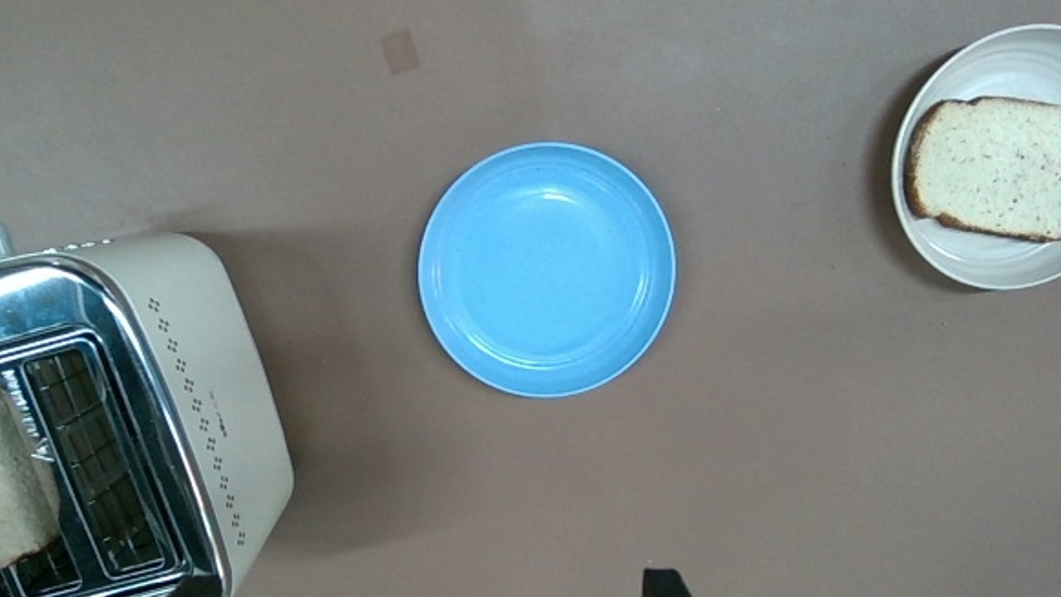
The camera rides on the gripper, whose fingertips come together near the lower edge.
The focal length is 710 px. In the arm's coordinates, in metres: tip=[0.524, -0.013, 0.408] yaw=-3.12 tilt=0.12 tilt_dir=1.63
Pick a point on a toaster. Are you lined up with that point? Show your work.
Toaster: pixel (167, 406)
Where the gripper would land: (466, 292)
Offset right in the image ≈ -0.169 m
Offset up in the image ≈ -0.033 m
Image right, in the arm's axes = (cos(yaw), sin(yaw)) = (cos(-3.12), sin(-3.12)) = (-1.000, -0.022)
Image up, in the arm's axes = (-sin(yaw), cos(yaw)) = (0.022, -1.000)
Move = offset right × image right + offset up × image up = -0.169 × (-1.000, -0.022) + (-0.033) × (0.022, -1.000) = (0.168, 0.037) m
New position = tip + move = (0.524, -0.013) + (0.168, 0.037) = (0.692, 0.024) m
Distance to move = √(0.168² + 0.037²) = 0.172 m
Lined up (within 0.02 m)? 0.172 ≥ 0.02, so no
